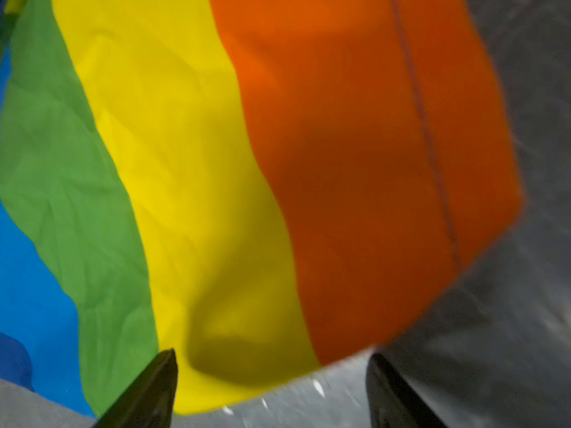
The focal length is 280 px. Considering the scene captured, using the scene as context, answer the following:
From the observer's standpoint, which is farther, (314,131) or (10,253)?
(10,253)

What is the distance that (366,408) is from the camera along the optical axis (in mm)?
111

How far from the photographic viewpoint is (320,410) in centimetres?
12.1

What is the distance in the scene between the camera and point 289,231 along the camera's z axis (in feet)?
0.320

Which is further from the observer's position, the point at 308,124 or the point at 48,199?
the point at 48,199

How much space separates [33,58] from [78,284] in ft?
0.336

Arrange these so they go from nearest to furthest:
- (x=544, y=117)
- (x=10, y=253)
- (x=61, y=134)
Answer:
(x=544, y=117) < (x=61, y=134) < (x=10, y=253)

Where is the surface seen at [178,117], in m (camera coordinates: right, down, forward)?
(-0.038, -0.032, 0.098)

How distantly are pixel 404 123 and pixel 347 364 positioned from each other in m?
0.084

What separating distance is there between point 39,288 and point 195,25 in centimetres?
16.2

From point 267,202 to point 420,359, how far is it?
70 millimetres

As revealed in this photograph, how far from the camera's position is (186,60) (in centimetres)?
9.4

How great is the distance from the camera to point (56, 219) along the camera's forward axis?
13.7 centimetres

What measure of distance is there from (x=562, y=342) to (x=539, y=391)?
0.015 metres

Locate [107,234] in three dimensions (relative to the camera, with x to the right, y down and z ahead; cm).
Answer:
(-8.0, 0.8, 12.5)

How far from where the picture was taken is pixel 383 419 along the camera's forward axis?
0.087 meters

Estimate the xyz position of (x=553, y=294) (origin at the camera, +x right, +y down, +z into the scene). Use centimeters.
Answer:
(7.0, 2.0, 7.8)

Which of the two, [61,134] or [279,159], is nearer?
[279,159]

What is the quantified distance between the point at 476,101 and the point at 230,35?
0.239 feet

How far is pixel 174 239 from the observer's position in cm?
11.0

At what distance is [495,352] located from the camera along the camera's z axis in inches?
3.43

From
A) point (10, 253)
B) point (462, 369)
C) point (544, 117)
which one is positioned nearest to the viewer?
point (544, 117)

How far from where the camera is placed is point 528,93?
0.233 ft
